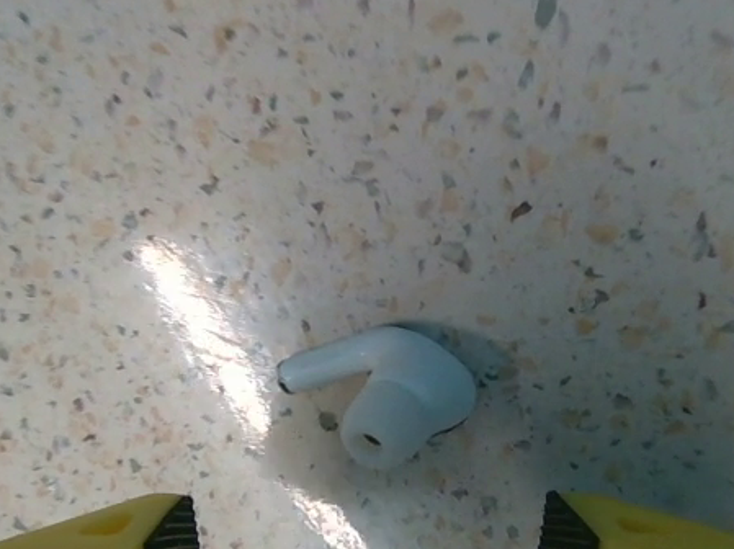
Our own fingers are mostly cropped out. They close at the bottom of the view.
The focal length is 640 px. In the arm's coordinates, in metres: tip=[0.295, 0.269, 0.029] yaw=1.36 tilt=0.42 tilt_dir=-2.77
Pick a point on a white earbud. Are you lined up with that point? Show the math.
White earbud: at (419, 394)
Where the gripper would land: (392, 477)
Offset right in the picture: about 0.006 m
Offset up in the picture: about 0.017 m
Picture right, in the arm's axes = (cos(yaw), sin(yaw)) = (cos(1.36), sin(1.36)) = (0.209, 0.978)
Picture up, in the arm's axes = (-sin(yaw), cos(yaw)) = (-0.978, 0.209)
Move = offset right * picture right + offset up * picture up = 0.006 * (0.209, 0.978) + 0.017 * (-0.978, 0.209) = (-0.015, 0.009) m
Target = tip + move = (0.295, 0.269) + (-0.015, 0.009) = (0.280, 0.278) m
Length of the move = sqrt((-0.015)^2 + 0.009^2) = 0.017 m
Lined up (within 0.02 m)? 0.017 < 0.02, so yes
